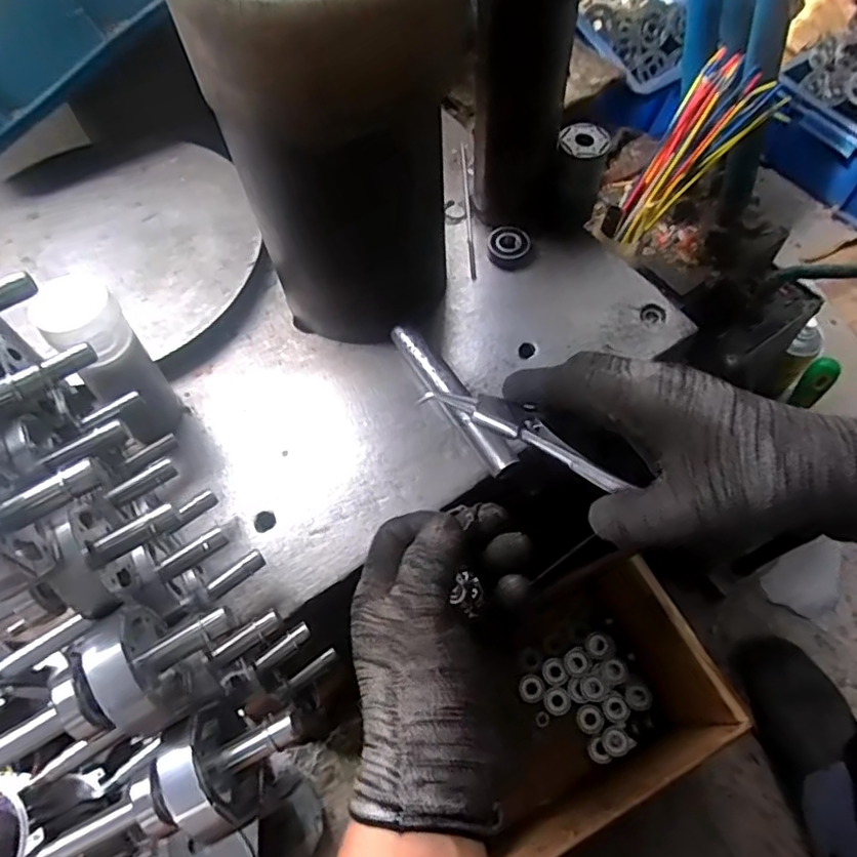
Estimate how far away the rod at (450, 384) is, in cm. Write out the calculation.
Edge pixels: (399, 327), (506, 469)
Physical span ≈ 12.8 cm
Apparent span = √((506 - 399)² + (469 - 327)²) = 178 px
Focal length ≈ 630 px
Distance = focal length × physical span / apparent span = 630 × 12.8 / 178 = 45.3 cm
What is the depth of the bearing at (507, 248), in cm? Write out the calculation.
Edge pixels: (486, 249), (533, 249)
Physical span ≈ 3.8 cm
Apparent span = 533 - 486 = 47 px
Distance = focal length × physical span / apparent span = 630 × 3.8 / 47 = 50.9 cm
